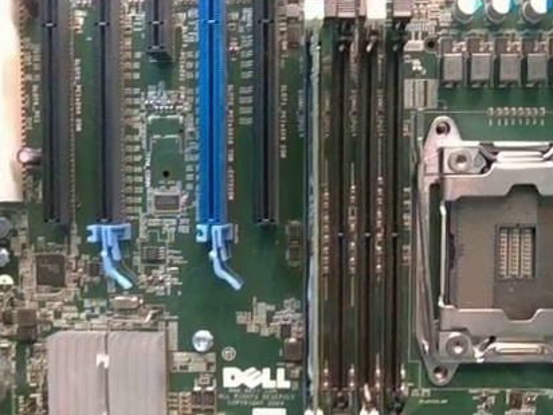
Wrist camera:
The range from the camera to the spot at [297, 403] is 0.209 m.
The range from the camera to the spot at [188, 176] is 0.211 m.
The range from the camera to the spot at [357, 109] is 0.206 m.
The range from the camera to the spot at [117, 96] is 0.206 m.
The range from the camera to the spot at [58, 16] is 0.204 m.
The range from the camera to the spot at [502, 392] is 0.203 m.
The distance from the spot at [502, 392] to the spot at [188, 176] is 0.151 m.
